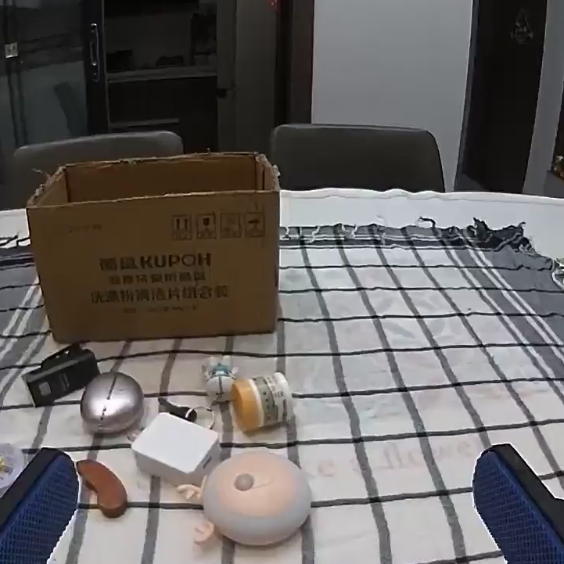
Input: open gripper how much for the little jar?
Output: That'd be about 4.7 centimeters.
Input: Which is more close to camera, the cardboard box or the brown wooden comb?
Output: It's the brown wooden comb.
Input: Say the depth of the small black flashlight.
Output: It's 39.5 centimeters away.
